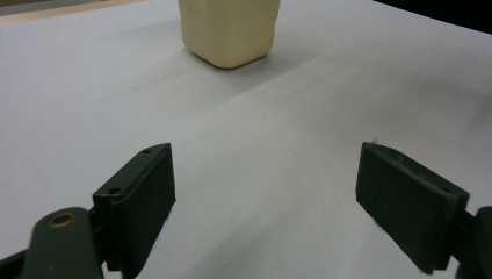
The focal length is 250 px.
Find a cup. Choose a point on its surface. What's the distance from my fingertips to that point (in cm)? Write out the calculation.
Where the fingertips would meet: at (267, 156), depth ≈ 11.4 cm
Cup: at (229, 31), depth ≈ 23.0 cm
Forward = object depth - fingertip depth = 23.0 - 11.4 = 11.6 cm
Right of the fingertips ≈ -2.5 cm
Down from the fingertips ≈ -10.6 cm
Distance = √(forward² + right² + down²) = √(11.6² + (-2.5)² + (-10.6)²) = 15.9 cm
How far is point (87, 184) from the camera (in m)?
0.158
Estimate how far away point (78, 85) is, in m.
0.229
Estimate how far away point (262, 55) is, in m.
0.282
